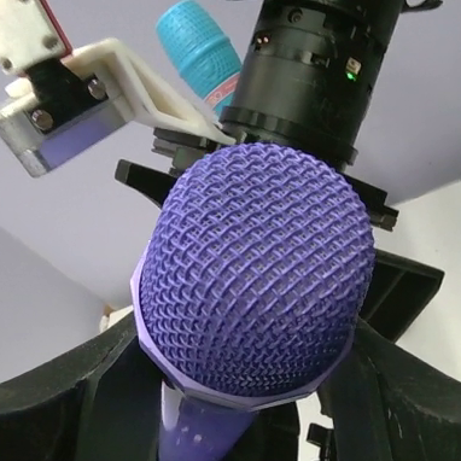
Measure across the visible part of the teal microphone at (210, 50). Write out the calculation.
True span ≈ 4.3 cm
Opposite edges: (180, 75), (227, 37)
Span in the image = √((227 - 180)² + (75 - 37)²) = 60 px
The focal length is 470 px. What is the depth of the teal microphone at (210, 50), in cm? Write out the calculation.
Distance = focal length · true span / span in the image = 470 · 4.3 / 60 = 33.7 cm
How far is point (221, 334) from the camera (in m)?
0.089
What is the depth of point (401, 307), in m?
0.191
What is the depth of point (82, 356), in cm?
9.7
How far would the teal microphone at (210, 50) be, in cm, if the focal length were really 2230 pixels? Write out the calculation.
Distance = focal length · true span / span in the image = 2230 · 4.3 / 60 = 159.8 cm
